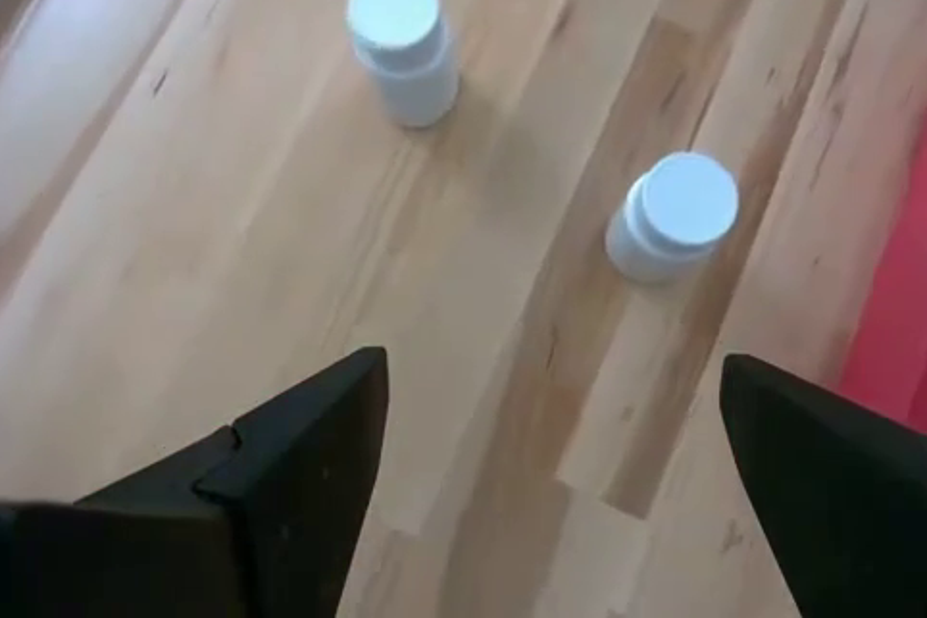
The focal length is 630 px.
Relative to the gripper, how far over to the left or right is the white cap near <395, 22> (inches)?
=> 2.1 to the left
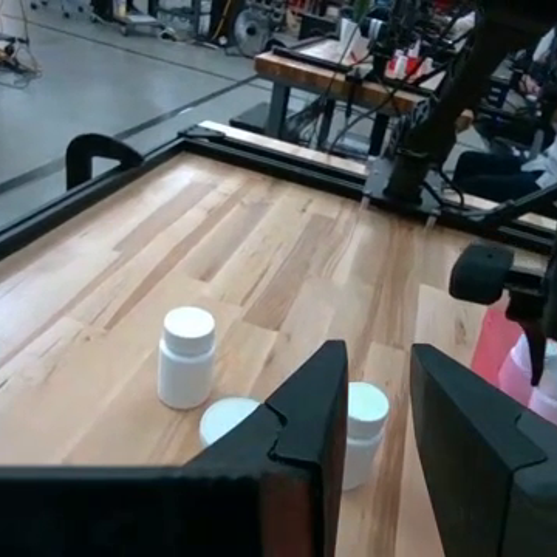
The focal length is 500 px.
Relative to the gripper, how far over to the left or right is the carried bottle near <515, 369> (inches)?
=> 5.7 to the right
